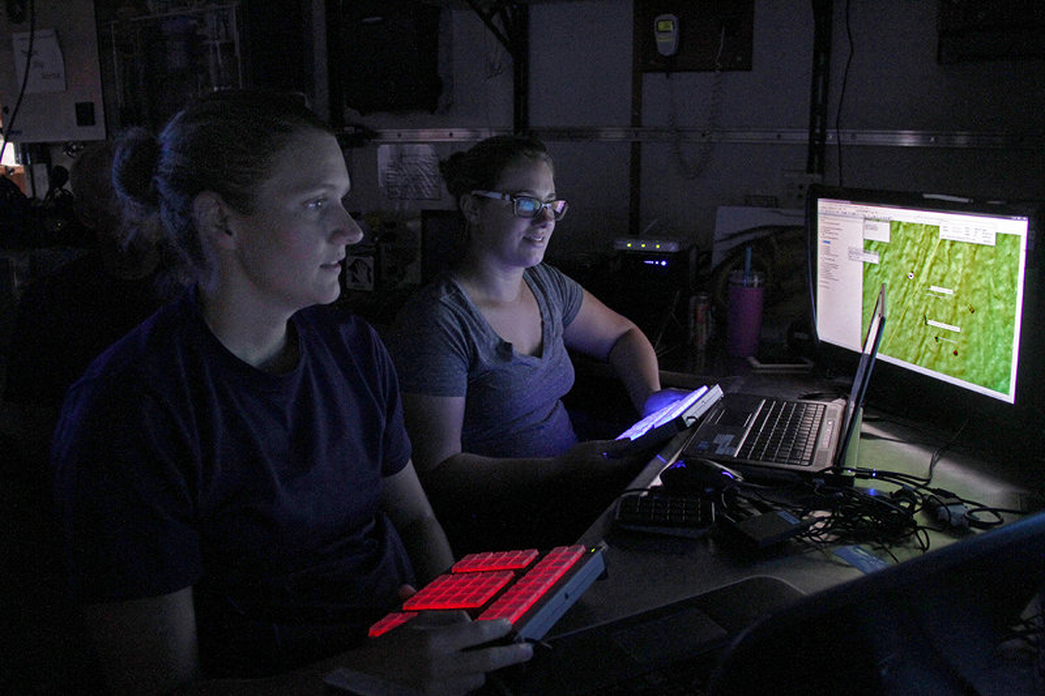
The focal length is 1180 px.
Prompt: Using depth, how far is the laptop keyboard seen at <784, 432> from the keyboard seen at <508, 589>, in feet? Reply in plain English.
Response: I'd say 2.4 feet.

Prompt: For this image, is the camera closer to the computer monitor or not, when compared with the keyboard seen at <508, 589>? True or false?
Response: False

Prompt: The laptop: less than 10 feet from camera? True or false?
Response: True

